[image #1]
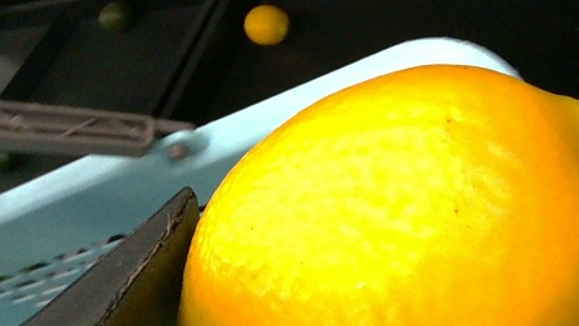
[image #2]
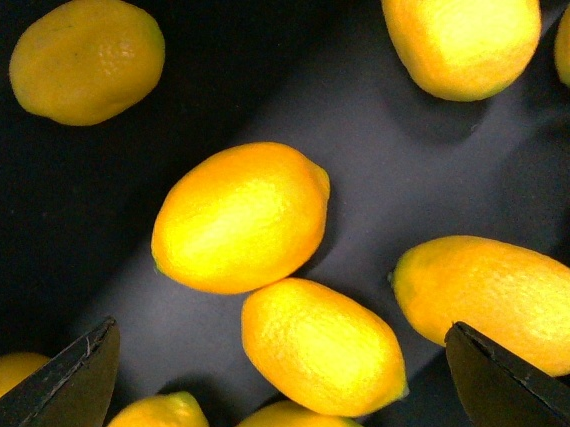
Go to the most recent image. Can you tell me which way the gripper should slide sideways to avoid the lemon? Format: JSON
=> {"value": "right"}
